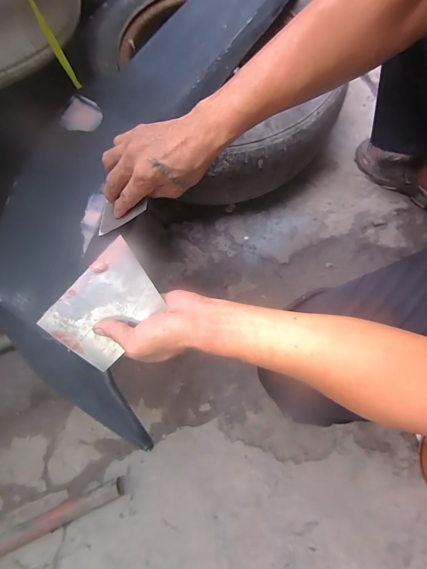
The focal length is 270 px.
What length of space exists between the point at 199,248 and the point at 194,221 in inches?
2.76

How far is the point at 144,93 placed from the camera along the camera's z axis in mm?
472

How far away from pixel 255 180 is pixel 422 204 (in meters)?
0.404

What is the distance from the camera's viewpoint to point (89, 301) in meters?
0.319

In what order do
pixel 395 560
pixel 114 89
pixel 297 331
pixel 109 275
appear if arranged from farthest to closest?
pixel 395 560, pixel 114 89, pixel 109 275, pixel 297 331

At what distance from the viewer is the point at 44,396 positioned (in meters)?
0.572

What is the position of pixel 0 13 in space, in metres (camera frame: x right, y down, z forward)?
(-0.264, -0.336, 0.332)

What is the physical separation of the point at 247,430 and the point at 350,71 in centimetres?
59.8

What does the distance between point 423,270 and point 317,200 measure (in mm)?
372

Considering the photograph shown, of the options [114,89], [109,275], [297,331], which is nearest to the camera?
[297,331]

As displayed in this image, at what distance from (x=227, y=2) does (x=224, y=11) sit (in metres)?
0.023

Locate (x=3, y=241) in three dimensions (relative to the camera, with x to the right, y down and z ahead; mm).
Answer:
(-289, -59, 369)

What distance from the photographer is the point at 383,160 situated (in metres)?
0.637

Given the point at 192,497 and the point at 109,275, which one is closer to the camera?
the point at 109,275

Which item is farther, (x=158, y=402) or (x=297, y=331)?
(x=158, y=402)

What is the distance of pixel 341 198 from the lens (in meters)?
0.663

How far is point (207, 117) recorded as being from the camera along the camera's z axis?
0.292 meters

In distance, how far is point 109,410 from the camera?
381 millimetres

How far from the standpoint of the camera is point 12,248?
374mm

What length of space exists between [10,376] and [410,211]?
0.964m

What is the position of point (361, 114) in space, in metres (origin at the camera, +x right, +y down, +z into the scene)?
(0.395, -0.452, 0.714)

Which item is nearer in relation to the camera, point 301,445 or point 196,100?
point 196,100

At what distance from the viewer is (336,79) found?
28.3 centimetres
